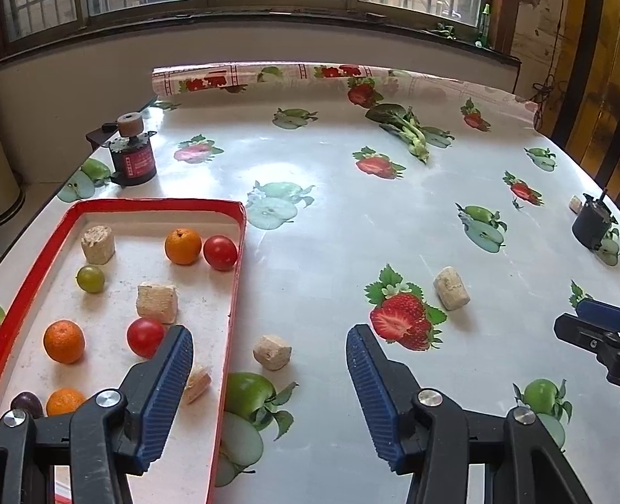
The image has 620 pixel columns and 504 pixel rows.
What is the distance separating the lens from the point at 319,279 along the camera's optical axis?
31.3 centimetres

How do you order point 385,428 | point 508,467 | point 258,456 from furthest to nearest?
point 258,456
point 385,428
point 508,467

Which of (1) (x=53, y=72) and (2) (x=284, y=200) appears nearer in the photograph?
(2) (x=284, y=200)

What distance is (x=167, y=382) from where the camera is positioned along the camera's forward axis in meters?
0.09

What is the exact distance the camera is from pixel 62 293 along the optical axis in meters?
0.26

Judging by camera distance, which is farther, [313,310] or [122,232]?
[122,232]

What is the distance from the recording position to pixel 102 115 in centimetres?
134.5

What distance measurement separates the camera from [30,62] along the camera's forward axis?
3.479 feet

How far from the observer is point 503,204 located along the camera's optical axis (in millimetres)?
441

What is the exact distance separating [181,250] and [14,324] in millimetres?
177

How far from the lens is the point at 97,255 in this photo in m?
0.28

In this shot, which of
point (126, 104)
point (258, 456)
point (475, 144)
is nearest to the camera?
point (258, 456)

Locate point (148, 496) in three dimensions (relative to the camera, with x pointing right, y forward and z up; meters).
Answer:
(-0.099, 0.160, -0.162)

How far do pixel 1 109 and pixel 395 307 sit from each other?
217.5 centimetres

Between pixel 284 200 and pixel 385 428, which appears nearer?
pixel 385 428

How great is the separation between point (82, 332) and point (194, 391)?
0.353 feet

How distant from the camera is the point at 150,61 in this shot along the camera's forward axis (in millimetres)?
1185

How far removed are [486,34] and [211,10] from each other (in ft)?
3.89

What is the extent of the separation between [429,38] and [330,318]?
52.05 inches

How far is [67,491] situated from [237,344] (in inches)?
7.11

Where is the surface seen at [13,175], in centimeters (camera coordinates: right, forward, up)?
(-174.1, 140.2, 45.0)

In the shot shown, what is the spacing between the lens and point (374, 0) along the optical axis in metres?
1.17

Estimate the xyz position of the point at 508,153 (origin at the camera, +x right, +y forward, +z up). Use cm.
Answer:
(40.5, 57.7, 19.1)
